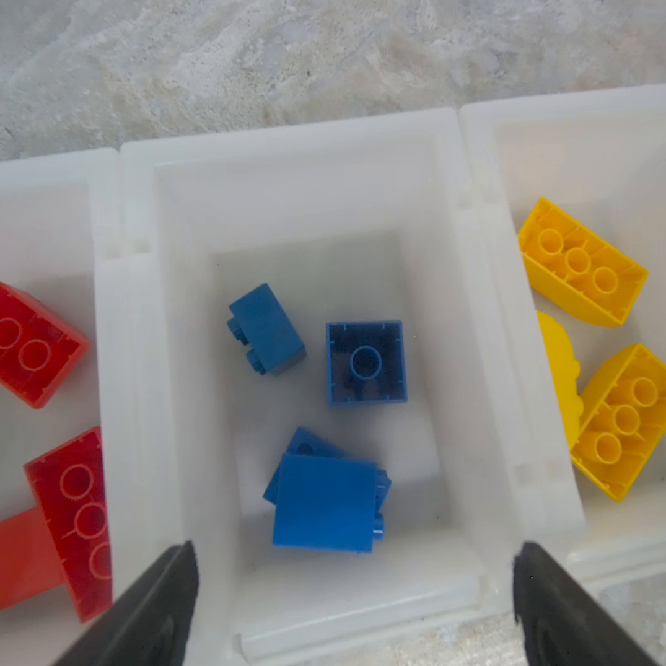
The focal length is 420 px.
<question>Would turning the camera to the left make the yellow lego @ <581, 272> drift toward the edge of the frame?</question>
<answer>yes</answer>
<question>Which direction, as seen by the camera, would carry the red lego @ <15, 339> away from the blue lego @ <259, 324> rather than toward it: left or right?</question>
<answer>left</answer>
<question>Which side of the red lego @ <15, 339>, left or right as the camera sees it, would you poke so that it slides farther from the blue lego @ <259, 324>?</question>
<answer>right</answer>
